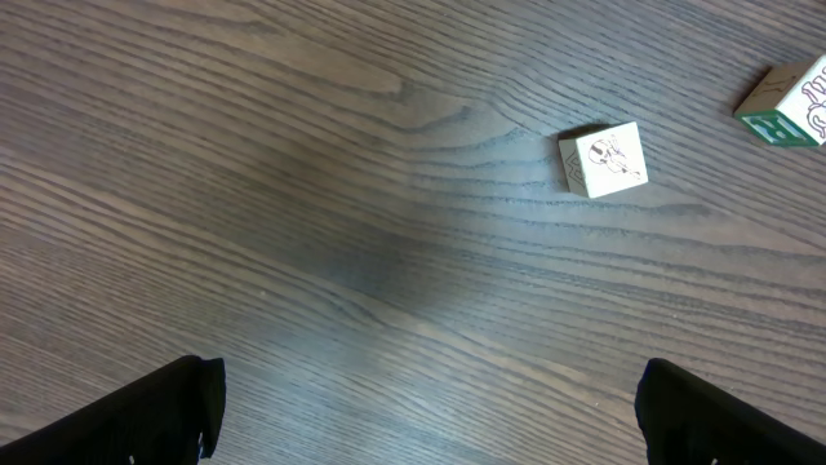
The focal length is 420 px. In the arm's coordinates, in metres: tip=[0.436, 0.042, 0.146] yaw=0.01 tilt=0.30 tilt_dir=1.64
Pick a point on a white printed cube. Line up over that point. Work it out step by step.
White printed cube: at (603, 160)
Where the gripper would land: (417, 249)
Error right in the image: about 0.091 m
Error up in the image: about 0.052 m
Image right, in the arm's axes = (cos(yaw), sin(yaw)) = (cos(0.01), sin(0.01)) = (1.000, 0.010)
Image up, in the arm's axes = (-sin(yaw), cos(yaw)) = (-0.010, 1.000)
Move = error right * image right + error up * image up = 0.091 * (1.000, 0.010) + 0.052 * (-0.010, 1.000) = (0.090, 0.053) m
Goal = tip + move = (0.436, 0.042) + (0.090, 0.053) = (0.526, 0.095) m
Distance to move = sqrt(0.090^2 + 0.053^2) = 0.104 m
Lined up before the move (within 0.02 m)? 0.104 >= 0.02, so no
